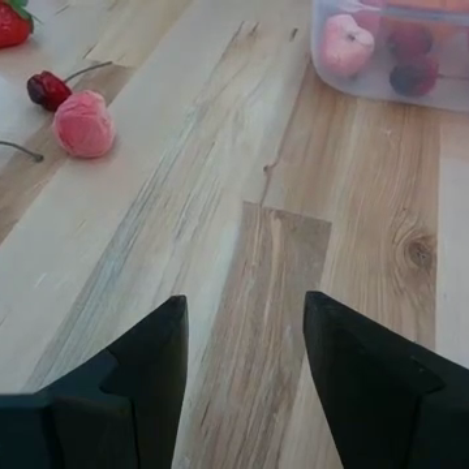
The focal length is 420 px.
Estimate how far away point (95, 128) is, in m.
0.198
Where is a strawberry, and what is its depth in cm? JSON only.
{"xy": [5, 34], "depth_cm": 26.3}
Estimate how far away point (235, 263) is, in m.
0.172
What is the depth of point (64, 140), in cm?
20.1
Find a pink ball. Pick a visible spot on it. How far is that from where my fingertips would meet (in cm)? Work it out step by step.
Where the fingertips would meet: at (243, 312), depth ≈ 11.0 cm
Pink ball: at (84, 124), depth ≈ 19.6 cm
Forward = object depth - fingertip depth = 19.6 - 11.0 = 8.6 cm
Right of the fingertips ≈ -6.6 cm
Down from the fingertips ≈ -7.2 cm
Straight-line distance = sqrt(forward^2 + right^2 + down^2) = sqrt(8.6^2 + (-6.6)^2 + (-7.2)^2) = 13.0 cm
